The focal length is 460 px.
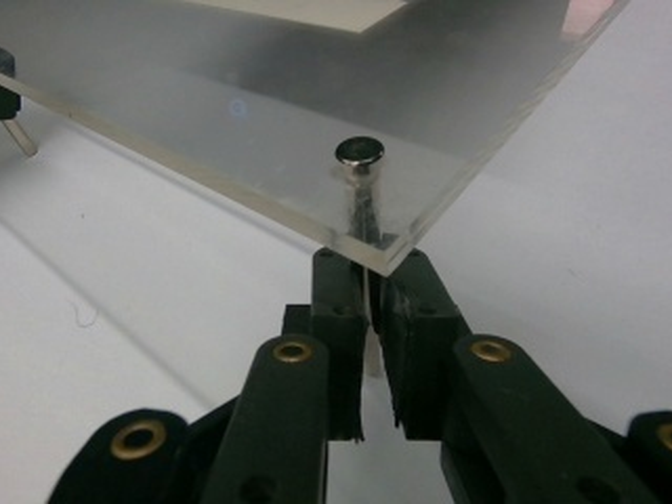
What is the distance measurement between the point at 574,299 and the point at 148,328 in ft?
0.420

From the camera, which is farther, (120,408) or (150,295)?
(150,295)

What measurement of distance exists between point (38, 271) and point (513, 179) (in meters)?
0.178

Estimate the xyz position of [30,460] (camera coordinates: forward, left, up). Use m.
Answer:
(0.128, 0.088, -0.060)

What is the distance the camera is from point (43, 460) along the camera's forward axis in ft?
0.419

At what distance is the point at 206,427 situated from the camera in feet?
0.204

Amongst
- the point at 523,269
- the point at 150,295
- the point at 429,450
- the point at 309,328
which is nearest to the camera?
the point at 309,328

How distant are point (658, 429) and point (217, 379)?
0.106m

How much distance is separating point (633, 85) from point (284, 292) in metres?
0.143

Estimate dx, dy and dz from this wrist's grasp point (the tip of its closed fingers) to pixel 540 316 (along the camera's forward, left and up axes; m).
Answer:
(0.010, -0.048, -0.009)

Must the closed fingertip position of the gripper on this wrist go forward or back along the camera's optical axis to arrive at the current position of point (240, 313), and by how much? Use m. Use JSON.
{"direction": "forward", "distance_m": 0.030}

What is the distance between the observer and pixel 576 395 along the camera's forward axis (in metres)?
0.110

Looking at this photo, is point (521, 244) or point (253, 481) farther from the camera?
point (521, 244)

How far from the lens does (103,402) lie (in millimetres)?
135

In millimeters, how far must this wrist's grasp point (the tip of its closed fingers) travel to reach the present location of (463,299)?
35

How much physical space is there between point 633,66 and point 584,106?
2.7 cm

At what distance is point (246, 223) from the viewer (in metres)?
0.164

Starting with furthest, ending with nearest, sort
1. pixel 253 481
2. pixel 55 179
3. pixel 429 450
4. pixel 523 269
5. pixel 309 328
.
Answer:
pixel 55 179, pixel 523 269, pixel 429 450, pixel 309 328, pixel 253 481

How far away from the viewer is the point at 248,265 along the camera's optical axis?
0.153 metres

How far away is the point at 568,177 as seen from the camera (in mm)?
146

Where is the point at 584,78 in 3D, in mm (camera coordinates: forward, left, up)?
(170, -92, 64)

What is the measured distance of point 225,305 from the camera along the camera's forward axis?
0.145 metres

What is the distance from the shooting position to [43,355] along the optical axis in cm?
14.9

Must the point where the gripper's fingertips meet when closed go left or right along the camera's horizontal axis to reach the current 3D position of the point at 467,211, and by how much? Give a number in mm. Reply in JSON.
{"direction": "right", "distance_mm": 36}

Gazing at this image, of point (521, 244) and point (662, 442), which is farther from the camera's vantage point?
point (521, 244)

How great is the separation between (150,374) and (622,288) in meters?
0.136

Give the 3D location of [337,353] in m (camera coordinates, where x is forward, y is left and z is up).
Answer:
(0.075, 0.000, -0.017)
